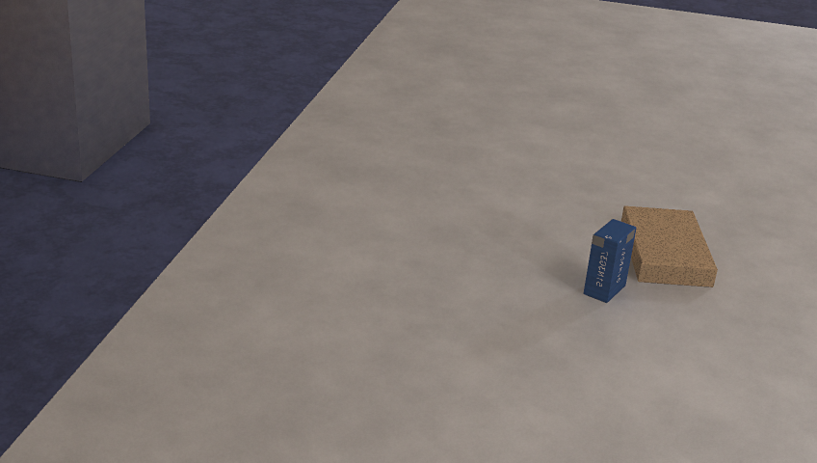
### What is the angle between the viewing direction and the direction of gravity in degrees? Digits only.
62

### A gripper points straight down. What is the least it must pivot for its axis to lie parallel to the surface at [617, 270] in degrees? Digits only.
1

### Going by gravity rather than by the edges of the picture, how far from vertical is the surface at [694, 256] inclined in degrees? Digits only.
90

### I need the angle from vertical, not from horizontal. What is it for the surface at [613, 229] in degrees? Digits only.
90

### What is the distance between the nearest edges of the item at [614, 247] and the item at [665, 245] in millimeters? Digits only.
13

